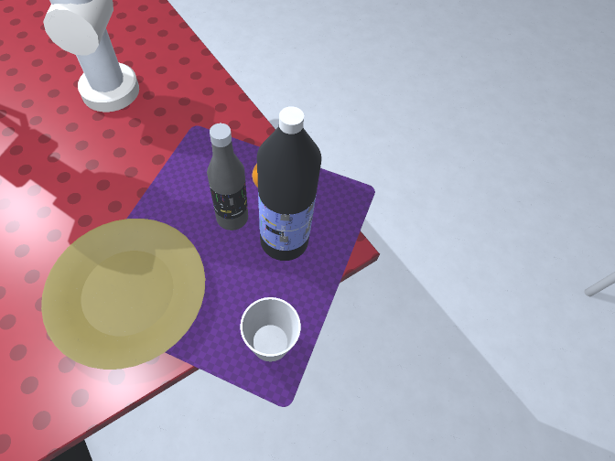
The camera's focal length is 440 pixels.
How far does pixel 47,176 lie from the point of view of this shot?
Roughly 32.7 in from the viewpoint.

Need depth of the cup at 270,327 from the camera.
Looks like 28.1 in.

How far is it from pixel 134,138 over to the cup at 270,327?
roughly 19.4 in

What's the depth of pixel 275,193 in this frame?
Depth: 23.8 in.

Tell me how far into the scene the plate at 123,294 sits, measured from the camera.
That's 28.4 in.

In three-dimensional space, how far apart are the plate at 123,294 and the bottle at 227,180?
About 10.5 in.

is the bottle at 227,180 nearer to camera compared to pixel 134,138
Yes or no?
yes

